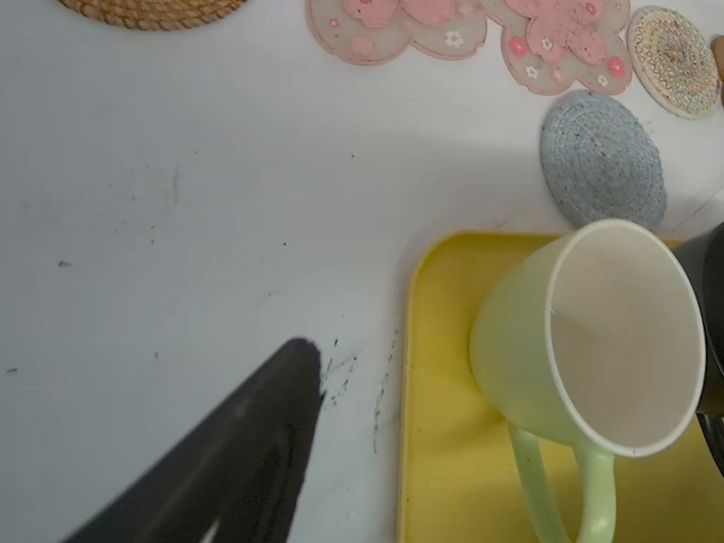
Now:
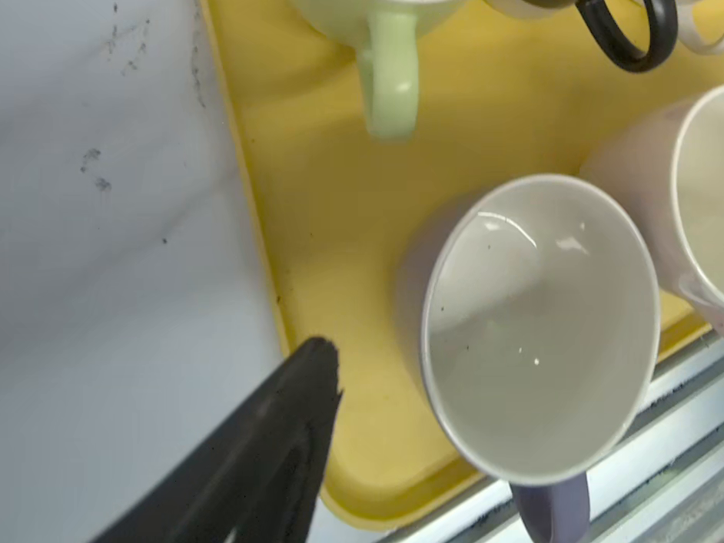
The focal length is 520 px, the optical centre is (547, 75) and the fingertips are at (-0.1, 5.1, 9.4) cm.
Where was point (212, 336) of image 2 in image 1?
out of view
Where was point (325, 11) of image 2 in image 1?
[538, 423]
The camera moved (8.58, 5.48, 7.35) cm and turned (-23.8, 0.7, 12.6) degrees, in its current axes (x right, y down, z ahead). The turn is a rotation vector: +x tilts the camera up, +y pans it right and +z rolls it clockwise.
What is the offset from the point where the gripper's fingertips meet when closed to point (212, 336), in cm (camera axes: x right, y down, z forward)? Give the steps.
Same point in image 1: out of view, so can't triangulate
Estimated depth ≈ 20.1 cm
Right of the camera ≈ -13.0 cm
Down from the camera ≈ 9.5 cm
From the fingertips = (right, down, depth) − fingertips = (-13.0, 9.5, 20.1) − (-0.1, 5.1, 9.4) = (-12.9, 4.4, 10.7) cm
If I closed now, would that point be between the fingertips? no
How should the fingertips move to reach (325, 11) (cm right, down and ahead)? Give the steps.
Same point in image 1: (538, 423)
Lens distortion: small
Corrected for the turn = (538, 423) rotated by (23.8, -0.7, -12.6) degrees = (576, 163)
Shift in x = 576 − 325 = 251 px
Pixels from centre = 576 − 547 = 29 px
Depth = (focal length × move right − pixels from centre × move ahead) ÷ shift = (520 × 8.58 − 29 × 7.35) ÷ 251 = (4461.6 − 213.15) ÷ 251 = 4248.45 ÷ 251 = 16.9 cm
Right of the camera = (x − centre x) × depth ÷ focal length = (325 − 547) × 16.9 ÷ 520 = -7.2 cm
Down from the camera = (y − centre y) × depth ÷ focal length = (11 − 75) × 16.9 ÷ 520 = -2.1 cm
From the fingertips = (right, down, depth) − fingertips = (-7.2, -2.1, 16.9) − (-0.1, 5.1, 9.4) = (-7.1, -7.2, 7.5) cm
If I closed now, would that point be between the fingertips? no
